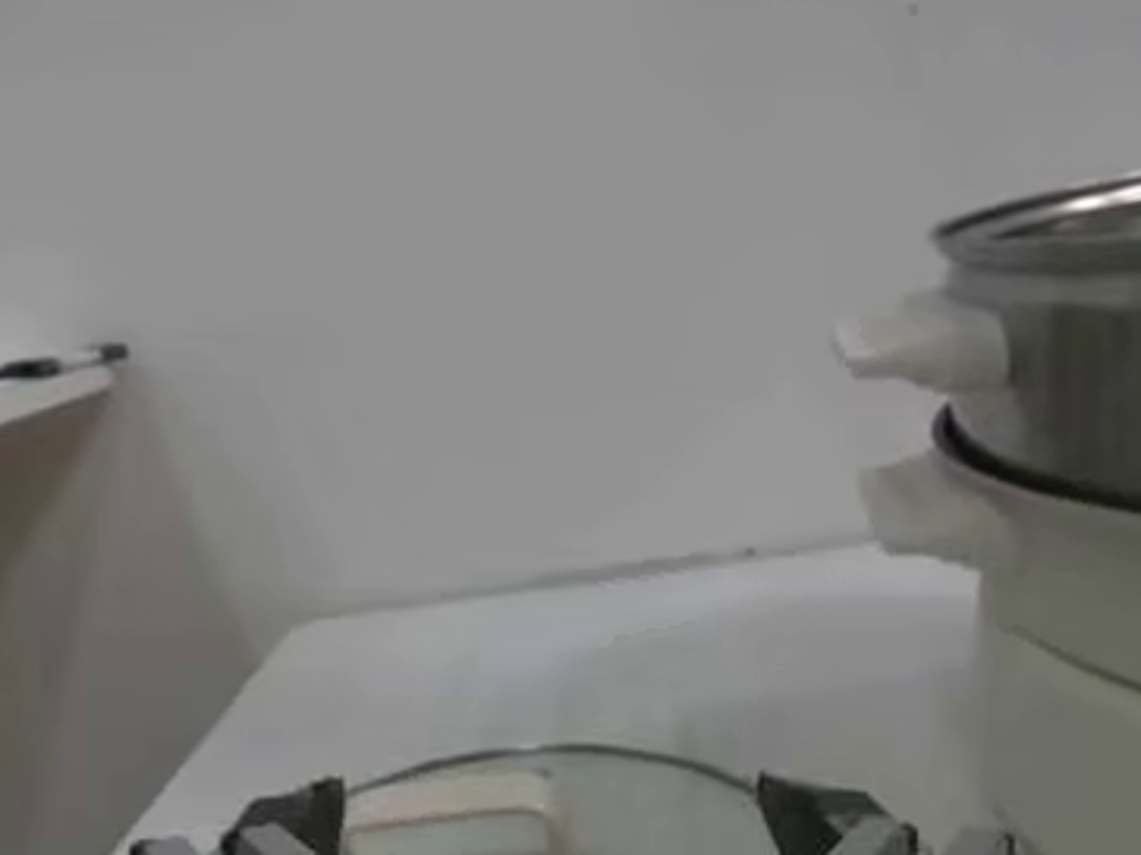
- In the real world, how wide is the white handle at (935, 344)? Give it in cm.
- 5.3 centimeters wide.
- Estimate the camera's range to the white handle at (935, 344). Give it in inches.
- Somewhere near 12.5 inches.
